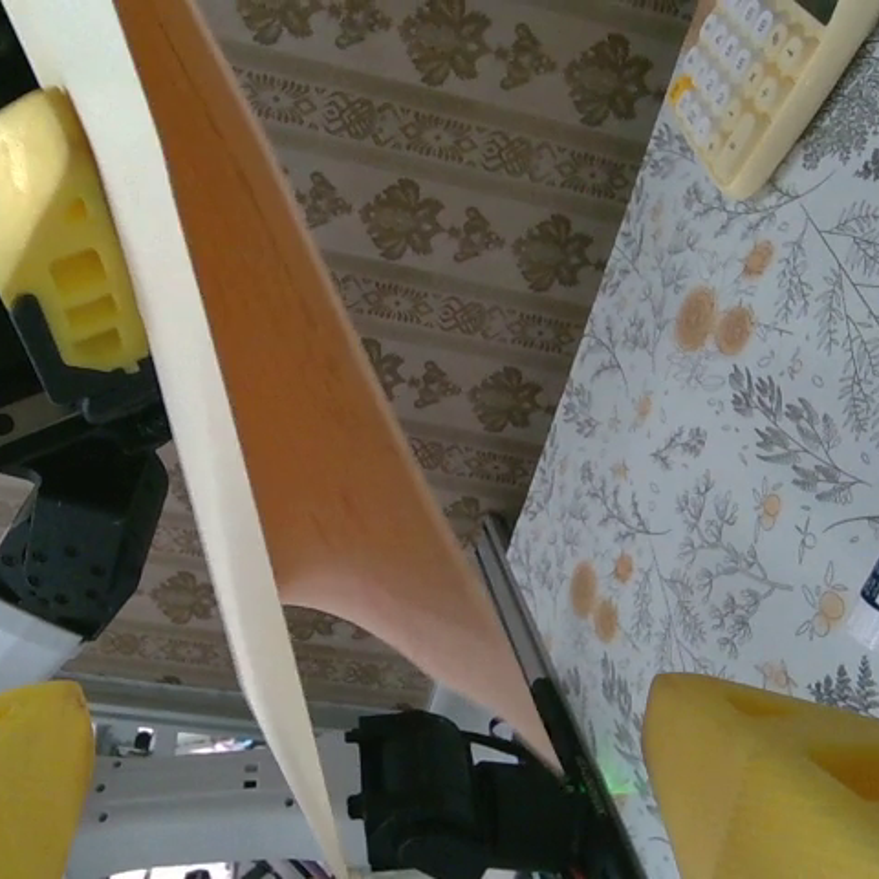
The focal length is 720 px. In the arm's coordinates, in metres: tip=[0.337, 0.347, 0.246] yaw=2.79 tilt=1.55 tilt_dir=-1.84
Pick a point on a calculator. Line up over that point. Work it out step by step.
Calculator: at (766, 83)
Going straight down, the gripper lands: right of the picture
Gap right in the picture ≈ 0.103 m (measured in the arm's xy plane; from this camera angle, the point appears left of the landing spot)
Gap up in the picture ≈ 0.334 m
Picture right, in the arm's axes = (cos(yaw), sin(yaw)) = (cos(2.79), sin(2.79)) = (-0.939, 0.344)
Picture up, in the arm's axes = (-sin(yaw), cos(yaw)) = (-0.344, -0.939)
Move = gap right · picture right + gap up · picture up = 0.103 · (-0.939, 0.344) + 0.334 · (-0.344, -0.939) = (-0.212, -0.278) m
Goal = tip + move = (0.337, 0.347) + (-0.212, -0.278) = (0.125, 0.069) m
Distance to move = √((-0.212)² + (-0.278)²) = 0.350 m
Lined up before moving (within 0.02 m)? 0.350 ≥ 0.02, so no
